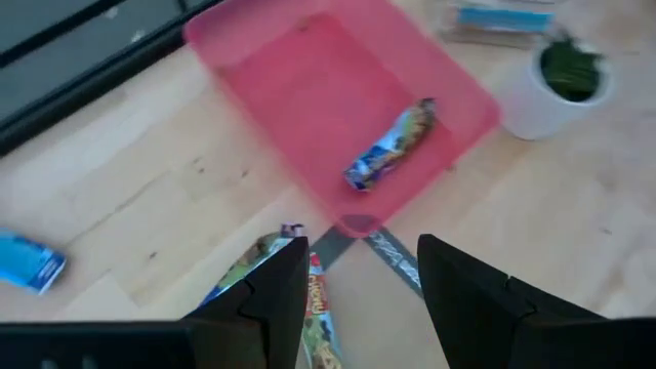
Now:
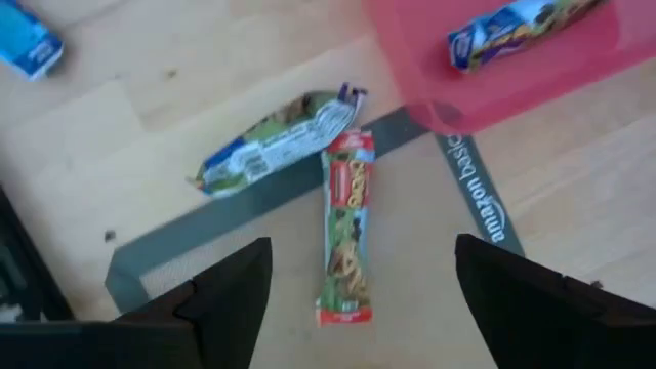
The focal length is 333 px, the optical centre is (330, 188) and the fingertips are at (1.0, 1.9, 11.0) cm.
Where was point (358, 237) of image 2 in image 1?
[329, 337]
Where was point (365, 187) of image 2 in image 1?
[322, 294]
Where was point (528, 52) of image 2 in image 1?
[404, 164]
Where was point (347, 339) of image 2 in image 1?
out of view
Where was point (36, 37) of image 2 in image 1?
[44, 259]
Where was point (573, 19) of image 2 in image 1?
[421, 139]
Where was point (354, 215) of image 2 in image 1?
[319, 319]
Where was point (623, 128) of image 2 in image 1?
[490, 194]
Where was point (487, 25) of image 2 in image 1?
[365, 159]
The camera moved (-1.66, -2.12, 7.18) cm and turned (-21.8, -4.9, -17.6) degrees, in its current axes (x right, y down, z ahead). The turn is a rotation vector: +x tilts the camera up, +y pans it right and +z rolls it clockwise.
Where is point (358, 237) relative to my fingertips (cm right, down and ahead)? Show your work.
In image 1: (329, 337)
Lens distortion: small
Corrected for the turn = (329, 337) rotated by (21.8, 4.9, 17.6) degrees = (334, 201)
Disparity in y = 201 - 237 = -36 px
Pixels from centre = 201 - 188 = 13 px
Depth = (focal length * move down - pixels from centre * move ahead) / disparity = (333 * (-2.12) - 13 * 7.18) / (-36) = (-705.96 - 93.34) / (-36) = -799.3 / (-36) = 22.2 cm
Right of the camera = (x - centre x) * depth / focal length = (358 - 330) * 22.2 / 333 = 1.9 cm
Down from the camera = (y - centre y) * depth / focal length = (237 - 188) * 22.2 / 333 = 3.3 cm
From the fingertips = (right, down, depth) - fingertips = (1.9, 3.3, 22.2) - (1.0, 1.9, 11.0) = (0.9, 1.4, 11.2) cm
Between the fingers? no
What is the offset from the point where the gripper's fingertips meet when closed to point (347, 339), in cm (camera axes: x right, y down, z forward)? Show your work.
In image 1: out of view, so can't triangulate
Estimated depth: about 25.3 cm
Right of the camera = (x - centre x) * depth / focal length = (347 - 330) * 25.3 / 333 = 1.3 cm
Down from the camera = (y - centre y) * depth / focal length = (339 - 188) * 25.3 / 333 = 11.5 cm
From the fingertips = (right, down, depth) - fingertips = (1.3, 11.5, 25.3) - (1.0, 1.9, 11.0) = (0.3, 9.6, 14.3) cm
Between the fingers? no
